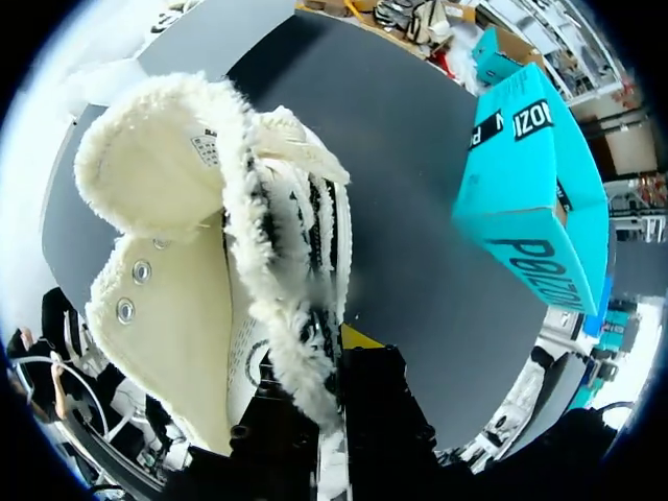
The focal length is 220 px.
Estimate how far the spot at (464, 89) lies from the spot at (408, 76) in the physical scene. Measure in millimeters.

128 millimetres

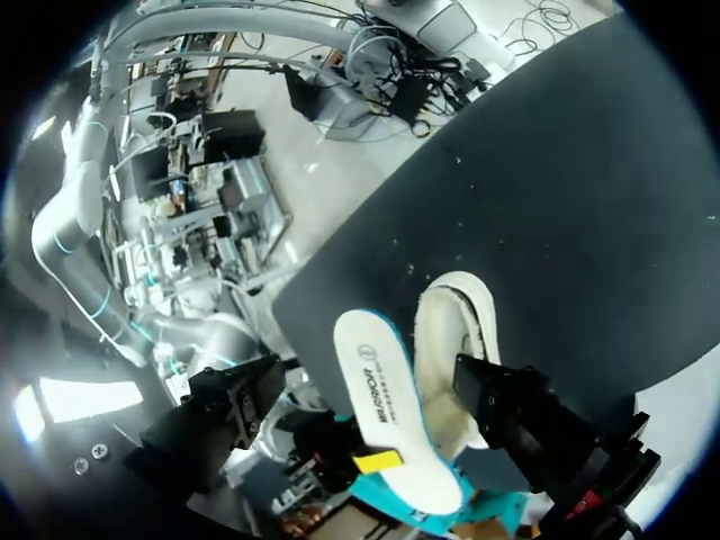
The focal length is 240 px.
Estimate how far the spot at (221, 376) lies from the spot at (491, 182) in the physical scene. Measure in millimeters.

239 millimetres

